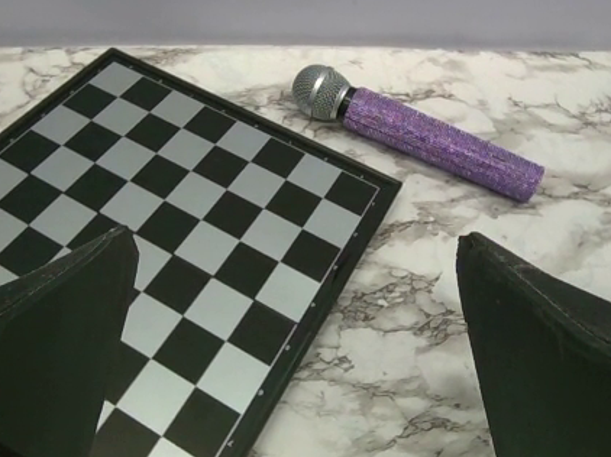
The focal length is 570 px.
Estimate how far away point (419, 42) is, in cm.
64.5
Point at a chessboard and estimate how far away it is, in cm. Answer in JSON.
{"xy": [254, 220], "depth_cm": 45.2}
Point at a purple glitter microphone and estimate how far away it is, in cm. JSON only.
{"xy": [322, 90], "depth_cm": 52.2}
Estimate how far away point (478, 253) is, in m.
0.13
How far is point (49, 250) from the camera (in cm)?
41.7
